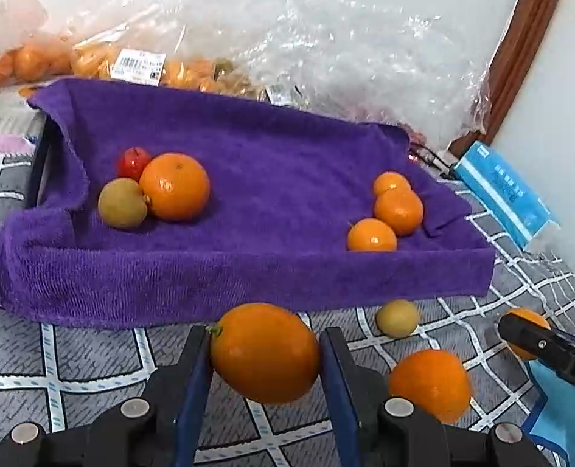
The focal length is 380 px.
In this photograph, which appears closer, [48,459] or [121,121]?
[48,459]

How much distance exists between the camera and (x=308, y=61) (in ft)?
1.280

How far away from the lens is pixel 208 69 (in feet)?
1.250

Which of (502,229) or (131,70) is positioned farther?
(502,229)

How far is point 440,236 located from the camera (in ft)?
1.037

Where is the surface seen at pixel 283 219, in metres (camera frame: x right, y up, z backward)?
(-0.002, 0.009, -0.255)

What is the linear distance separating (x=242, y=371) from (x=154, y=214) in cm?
12.5

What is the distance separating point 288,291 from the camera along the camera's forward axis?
179 millimetres

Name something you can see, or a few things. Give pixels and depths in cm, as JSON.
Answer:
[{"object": "loose orange", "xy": [431, 384], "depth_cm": 14.6}, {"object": "small red fruit", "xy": [132, 162], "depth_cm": 21.3}, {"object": "green-brown fruit", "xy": [123, 202], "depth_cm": 17.8}, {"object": "purple towel", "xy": [247, 270], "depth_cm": 16.1}, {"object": "small green fruit", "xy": [398, 317], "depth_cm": 20.4}]

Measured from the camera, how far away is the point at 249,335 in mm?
105

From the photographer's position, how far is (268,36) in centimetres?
39.4

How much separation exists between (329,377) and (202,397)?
0.035 metres

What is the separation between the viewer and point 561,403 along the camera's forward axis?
208 millimetres

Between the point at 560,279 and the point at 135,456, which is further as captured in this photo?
the point at 560,279

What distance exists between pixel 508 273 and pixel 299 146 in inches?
9.62

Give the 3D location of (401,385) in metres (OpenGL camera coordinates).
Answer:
(0.051, -0.067, -0.152)

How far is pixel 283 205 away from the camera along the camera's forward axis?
0.269 m

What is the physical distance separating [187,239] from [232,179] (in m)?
0.084
